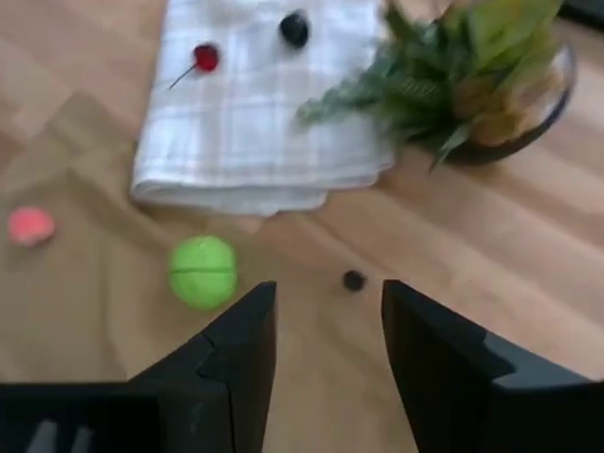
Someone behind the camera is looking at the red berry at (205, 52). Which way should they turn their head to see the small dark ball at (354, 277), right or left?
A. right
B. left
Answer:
A. right
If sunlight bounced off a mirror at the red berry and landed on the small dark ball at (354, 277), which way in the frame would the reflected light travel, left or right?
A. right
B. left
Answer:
A. right
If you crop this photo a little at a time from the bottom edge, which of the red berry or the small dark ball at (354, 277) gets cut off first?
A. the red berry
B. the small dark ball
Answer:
B. the small dark ball
